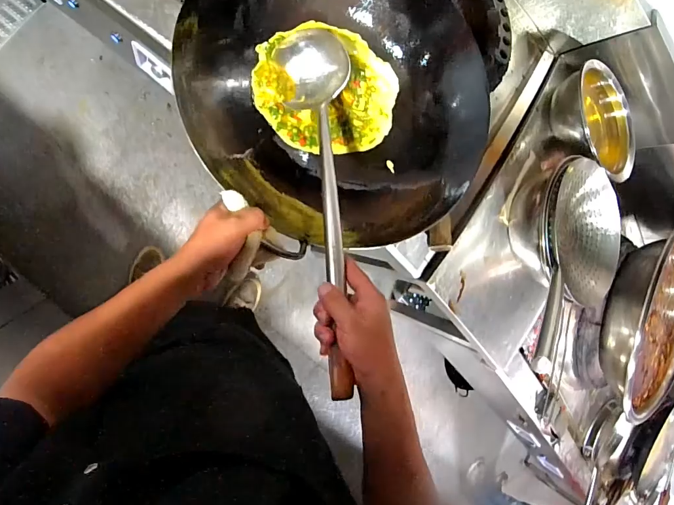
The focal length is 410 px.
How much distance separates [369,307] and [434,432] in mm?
1775

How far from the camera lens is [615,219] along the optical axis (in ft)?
2.540

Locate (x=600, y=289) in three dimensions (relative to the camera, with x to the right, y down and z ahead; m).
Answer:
(0.601, 0.075, 0.765)

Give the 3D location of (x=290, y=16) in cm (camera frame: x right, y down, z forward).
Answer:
(-5.8, -38.4, 57.4)

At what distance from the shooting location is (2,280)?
886 millimetres

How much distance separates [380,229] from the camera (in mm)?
594

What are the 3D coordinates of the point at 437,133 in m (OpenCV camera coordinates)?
(0.170, -0.193, 0.631)

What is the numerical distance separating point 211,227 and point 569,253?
0.748m

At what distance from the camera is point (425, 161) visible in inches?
25.24

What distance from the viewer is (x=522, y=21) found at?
0.938m

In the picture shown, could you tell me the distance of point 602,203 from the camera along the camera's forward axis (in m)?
0.779

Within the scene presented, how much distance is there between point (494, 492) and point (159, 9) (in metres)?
2.663

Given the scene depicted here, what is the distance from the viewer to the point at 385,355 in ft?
1.314

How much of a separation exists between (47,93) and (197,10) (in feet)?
3.788

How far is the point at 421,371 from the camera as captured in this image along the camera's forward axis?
1.742 metres

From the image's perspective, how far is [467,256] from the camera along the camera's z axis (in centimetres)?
79.9
